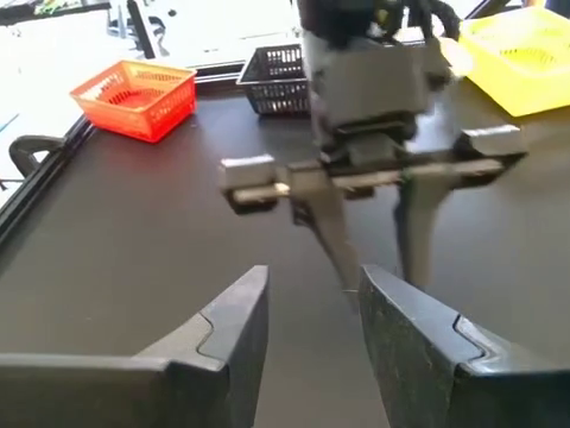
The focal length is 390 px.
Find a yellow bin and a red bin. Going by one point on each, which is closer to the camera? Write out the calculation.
Yellow bin: pixel (536, 49), depth ≈ 49.1 cm
Red bin: pixel (135, 98), depth ≈ 59.9 cm
Compare the depths: 49.1 < 59.9
Answer: yellow bin
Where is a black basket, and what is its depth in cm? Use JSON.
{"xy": [278, 81], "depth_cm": 46.7}
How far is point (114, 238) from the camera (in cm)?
38.6
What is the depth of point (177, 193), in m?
0.423
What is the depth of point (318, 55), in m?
0.228
